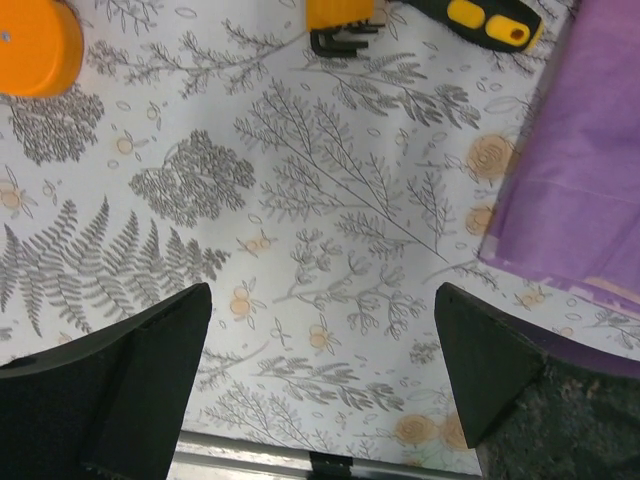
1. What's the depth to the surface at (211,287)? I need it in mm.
258 mm
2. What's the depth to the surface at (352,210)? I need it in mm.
245 mm
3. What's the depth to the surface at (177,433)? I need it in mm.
117 mm
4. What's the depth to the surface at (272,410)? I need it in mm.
285 mm
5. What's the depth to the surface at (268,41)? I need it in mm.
218 mm
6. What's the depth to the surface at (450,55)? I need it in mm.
222 mm
